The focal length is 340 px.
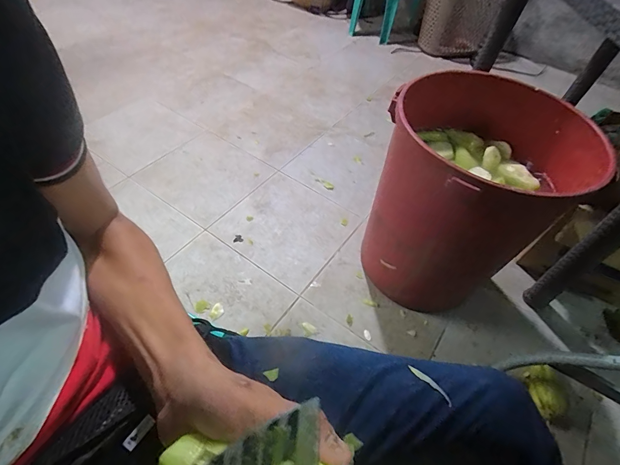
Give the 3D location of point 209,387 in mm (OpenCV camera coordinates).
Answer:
(-62, 96, 208)

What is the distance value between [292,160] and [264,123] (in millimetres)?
281

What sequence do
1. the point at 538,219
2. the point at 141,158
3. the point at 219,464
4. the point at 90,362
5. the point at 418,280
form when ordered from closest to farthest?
the point at 219,464
the point at 90,362
the point at 538,219
the point at 418,280
the point at 141,158

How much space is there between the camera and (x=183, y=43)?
6.323 feet

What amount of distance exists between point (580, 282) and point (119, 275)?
4.205ft

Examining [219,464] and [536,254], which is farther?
[536,254]

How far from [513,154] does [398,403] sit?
0.816 meters

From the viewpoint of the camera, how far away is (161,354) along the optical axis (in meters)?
0.245

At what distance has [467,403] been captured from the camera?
37.1 cm

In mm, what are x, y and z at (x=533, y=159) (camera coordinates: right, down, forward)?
(574, -186, 892)

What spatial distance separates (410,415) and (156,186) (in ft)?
3.799

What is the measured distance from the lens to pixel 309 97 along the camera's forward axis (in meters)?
1.735

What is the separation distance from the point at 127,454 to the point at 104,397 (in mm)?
47

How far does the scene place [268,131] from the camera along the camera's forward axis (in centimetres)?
150.6

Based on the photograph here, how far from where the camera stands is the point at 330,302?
100.1cm

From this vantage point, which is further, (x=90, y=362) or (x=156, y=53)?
(x=156, y=53)

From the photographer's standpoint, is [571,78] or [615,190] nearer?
[615,190]

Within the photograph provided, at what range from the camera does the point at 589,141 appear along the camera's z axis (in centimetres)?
76.3

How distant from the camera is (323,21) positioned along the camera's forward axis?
7.824ft

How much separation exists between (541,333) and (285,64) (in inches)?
67.76

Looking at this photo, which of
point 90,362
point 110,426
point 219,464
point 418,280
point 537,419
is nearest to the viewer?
point 219,464

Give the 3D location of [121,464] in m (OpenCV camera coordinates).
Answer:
(-0.137, 0.169, 0.242)

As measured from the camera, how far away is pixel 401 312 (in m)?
1.014
